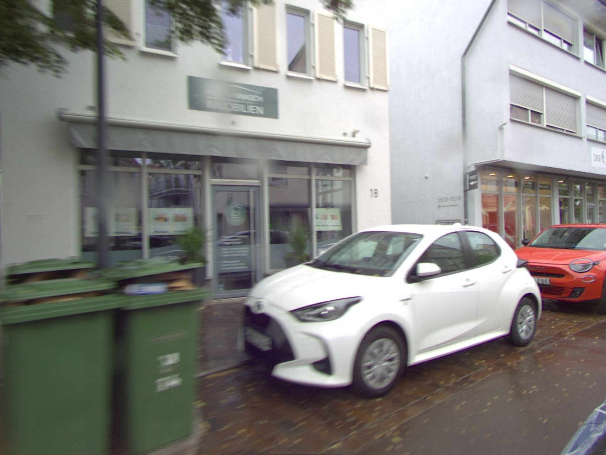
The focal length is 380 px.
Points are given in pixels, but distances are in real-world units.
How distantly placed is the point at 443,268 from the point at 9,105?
676 centimetres

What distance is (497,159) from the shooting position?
10.7 meters

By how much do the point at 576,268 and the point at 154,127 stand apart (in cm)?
756

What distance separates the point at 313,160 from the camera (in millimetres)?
7808

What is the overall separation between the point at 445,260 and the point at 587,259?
3603 mm

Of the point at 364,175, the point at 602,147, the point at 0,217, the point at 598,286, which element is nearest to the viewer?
the point at 0,217

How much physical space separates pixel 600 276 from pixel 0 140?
9.81 metres

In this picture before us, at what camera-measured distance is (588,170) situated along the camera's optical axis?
1339cm

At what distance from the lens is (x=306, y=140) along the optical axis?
7772 mm

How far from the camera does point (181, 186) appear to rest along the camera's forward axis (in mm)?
6992

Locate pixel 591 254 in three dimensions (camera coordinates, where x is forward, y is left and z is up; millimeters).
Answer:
(6456, -4976, -441)

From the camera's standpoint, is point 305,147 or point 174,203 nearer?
point 174,203

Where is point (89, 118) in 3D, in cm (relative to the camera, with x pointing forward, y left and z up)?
(604, 344, 169)

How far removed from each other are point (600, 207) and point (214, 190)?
1684 centimetres

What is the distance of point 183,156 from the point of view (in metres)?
7.42

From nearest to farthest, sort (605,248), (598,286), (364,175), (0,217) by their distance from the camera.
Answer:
(0,217) < (598,286) < (605,248) < (364,175)

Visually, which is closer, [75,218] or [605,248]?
[75,218]

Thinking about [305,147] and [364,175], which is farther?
[364,175]

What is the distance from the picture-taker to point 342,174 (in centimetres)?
843

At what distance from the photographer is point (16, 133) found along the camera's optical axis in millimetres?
5866

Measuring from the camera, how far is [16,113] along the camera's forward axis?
588 cm

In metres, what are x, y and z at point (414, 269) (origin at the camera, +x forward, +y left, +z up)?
(5.00, -1.48, -0.54)

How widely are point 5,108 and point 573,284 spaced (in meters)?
9.55
